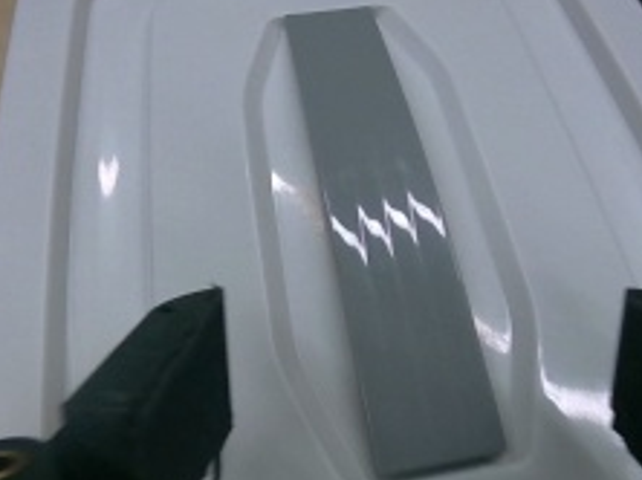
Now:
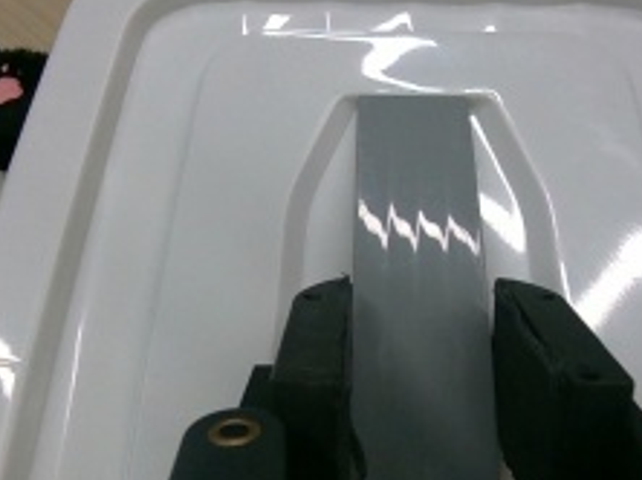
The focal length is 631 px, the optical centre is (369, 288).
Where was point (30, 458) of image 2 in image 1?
out of view
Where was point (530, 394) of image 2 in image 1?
on the gripper
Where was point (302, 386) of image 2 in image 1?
on the gripper
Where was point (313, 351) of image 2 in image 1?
on the gripper
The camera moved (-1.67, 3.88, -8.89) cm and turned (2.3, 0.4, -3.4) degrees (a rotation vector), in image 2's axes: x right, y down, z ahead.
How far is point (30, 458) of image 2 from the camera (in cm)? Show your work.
Match in image 1: out of view, so can't triangulate
Estimated depth ~ 12.2 cm
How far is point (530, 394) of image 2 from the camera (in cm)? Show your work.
Match in image 1: it moves with the camera, so can't triangulate
Estimated depth ~ 8.4 cm
